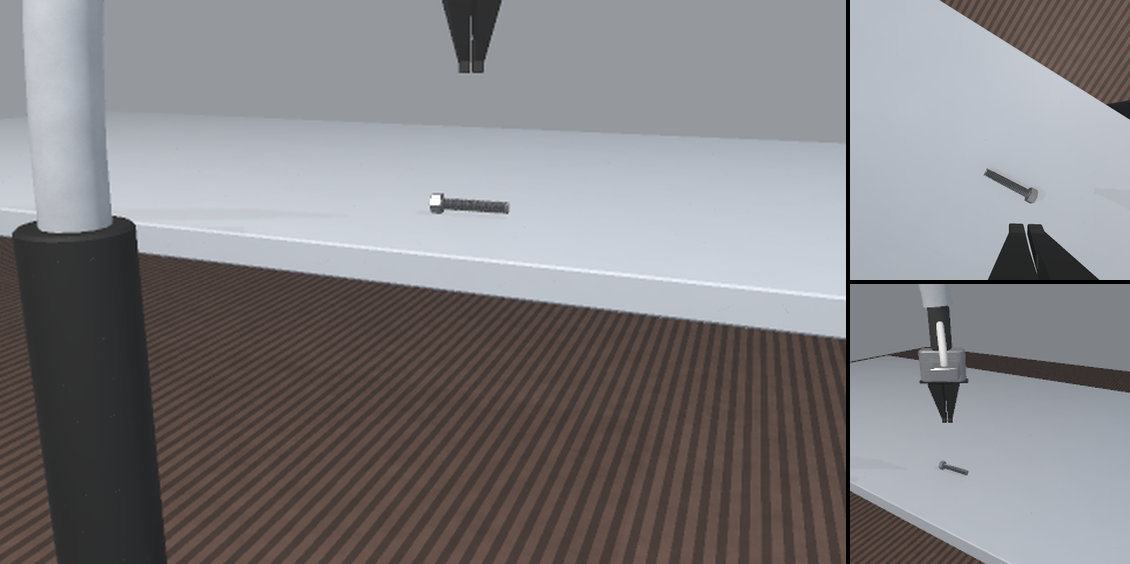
Where along the depth axis is the bolt at (1014, 186), counting from the camera?
Answer:
0.242 metres
Tell me how far it is between the point at (871, 35) and the bolt at (1014, 186).
Answer:
0.281 metres
Tell me the distance from the viewpoint to the point at (958, 84).
Answer:
0.246 metres
